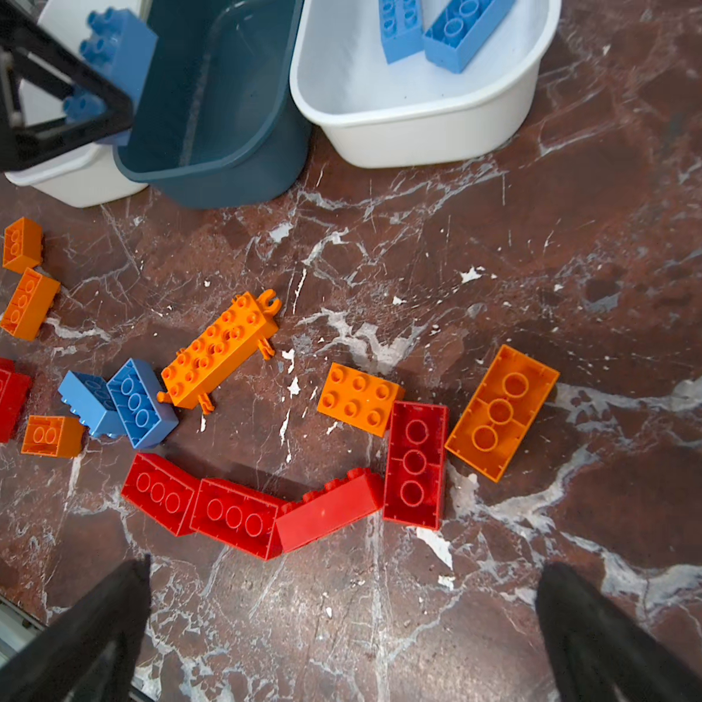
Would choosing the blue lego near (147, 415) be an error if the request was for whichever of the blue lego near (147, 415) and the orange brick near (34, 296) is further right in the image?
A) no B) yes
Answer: A)
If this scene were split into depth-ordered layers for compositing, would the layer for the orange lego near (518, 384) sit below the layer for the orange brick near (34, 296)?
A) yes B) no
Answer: B)
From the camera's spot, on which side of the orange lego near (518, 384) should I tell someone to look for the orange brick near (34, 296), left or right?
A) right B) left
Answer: B)
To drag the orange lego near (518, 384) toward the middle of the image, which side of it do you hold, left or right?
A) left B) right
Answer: A)
